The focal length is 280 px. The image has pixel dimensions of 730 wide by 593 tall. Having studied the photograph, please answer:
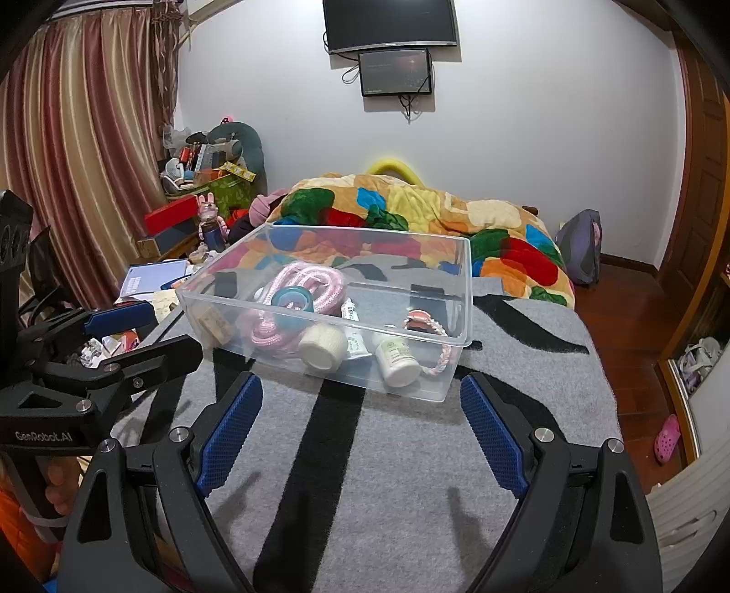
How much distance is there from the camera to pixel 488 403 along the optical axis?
0.087 m

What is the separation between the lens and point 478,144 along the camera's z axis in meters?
1.337

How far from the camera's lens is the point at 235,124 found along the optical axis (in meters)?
1.515

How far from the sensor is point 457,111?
1251 millimetres

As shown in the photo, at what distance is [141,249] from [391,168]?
144.1 cm

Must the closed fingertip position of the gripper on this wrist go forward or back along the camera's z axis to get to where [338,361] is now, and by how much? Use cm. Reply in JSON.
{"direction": "forward", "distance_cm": 8.1}

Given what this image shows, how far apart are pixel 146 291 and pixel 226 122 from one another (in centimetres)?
152.7

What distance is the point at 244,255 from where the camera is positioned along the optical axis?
0.313m

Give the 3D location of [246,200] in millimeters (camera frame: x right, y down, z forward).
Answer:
(-750, -693, 1705)

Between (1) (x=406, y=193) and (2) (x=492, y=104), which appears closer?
(1) (x=406, y=193)

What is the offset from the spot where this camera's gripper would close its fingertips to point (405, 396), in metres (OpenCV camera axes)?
(0.037, 0.037, 0.084)

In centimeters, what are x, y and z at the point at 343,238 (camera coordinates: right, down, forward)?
(-1.6, -7.4, 31.9)

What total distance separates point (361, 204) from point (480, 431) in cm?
78.0

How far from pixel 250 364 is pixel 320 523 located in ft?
0.531

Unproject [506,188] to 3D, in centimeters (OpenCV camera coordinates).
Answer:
(90.2, -69.8, 144.1)

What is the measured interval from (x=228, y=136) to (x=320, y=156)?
678mm

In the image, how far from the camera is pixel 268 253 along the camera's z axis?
1.173 ft

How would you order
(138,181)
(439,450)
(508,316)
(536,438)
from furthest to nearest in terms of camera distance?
1. (138,181)
2. (508,316)
3. (439,450)
4. (536,438)

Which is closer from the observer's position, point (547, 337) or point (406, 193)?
point (547, 337)

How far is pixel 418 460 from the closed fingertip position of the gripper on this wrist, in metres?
0.091

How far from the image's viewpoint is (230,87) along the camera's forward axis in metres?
1.391

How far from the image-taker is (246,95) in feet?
4.669

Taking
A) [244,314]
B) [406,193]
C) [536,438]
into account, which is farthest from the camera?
[406,193]

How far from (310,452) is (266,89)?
6.613 ft

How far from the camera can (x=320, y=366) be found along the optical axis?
22.2 centimetres

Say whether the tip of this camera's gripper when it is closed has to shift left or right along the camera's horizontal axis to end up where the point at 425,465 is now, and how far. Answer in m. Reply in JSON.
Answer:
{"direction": "right", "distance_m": 0.045}

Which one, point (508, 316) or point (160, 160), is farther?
point (160, 160)
